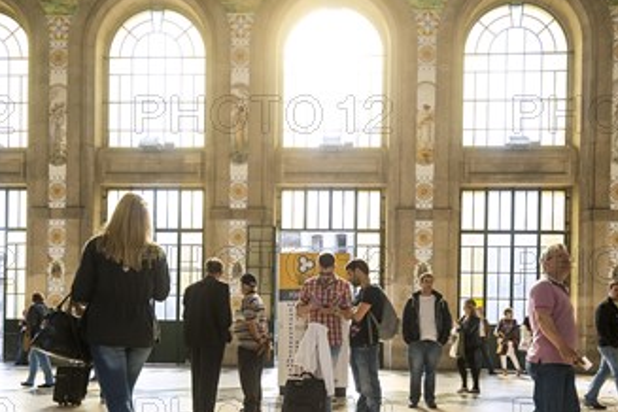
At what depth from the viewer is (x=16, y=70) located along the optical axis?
19467 mm

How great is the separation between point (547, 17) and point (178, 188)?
821 cm

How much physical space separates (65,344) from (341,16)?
13.5 metres

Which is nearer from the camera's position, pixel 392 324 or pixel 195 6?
pixel 392 324

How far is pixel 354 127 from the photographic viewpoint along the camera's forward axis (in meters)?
18.8

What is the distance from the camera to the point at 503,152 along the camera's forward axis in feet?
60.0

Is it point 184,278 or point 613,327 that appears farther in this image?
point 184,278

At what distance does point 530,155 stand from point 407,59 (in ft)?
10.1

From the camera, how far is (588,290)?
17479 millimetres

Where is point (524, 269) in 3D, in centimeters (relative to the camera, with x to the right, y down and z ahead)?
(426, 125, 1843)

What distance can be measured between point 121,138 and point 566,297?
508 inches

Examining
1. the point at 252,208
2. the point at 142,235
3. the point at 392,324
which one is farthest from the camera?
the point at 252,208

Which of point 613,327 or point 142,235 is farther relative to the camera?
point 613,327

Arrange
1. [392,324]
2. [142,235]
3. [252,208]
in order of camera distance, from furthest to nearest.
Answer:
[252,208] → [392,324] → [142,235]

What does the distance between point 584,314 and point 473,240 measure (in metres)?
2.56

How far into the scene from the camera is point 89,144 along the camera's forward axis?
18655mm

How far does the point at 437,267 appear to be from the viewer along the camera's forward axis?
17900 mm

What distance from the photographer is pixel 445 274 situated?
704 inches

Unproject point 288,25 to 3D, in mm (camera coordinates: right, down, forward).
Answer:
(-418, -3640, 18617)

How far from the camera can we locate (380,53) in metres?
18.9

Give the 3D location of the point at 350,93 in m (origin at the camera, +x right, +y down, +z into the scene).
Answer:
(0.85, -2.29, 18.85)

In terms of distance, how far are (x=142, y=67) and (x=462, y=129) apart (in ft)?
21.9

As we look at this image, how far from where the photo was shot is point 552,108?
60.8 ft
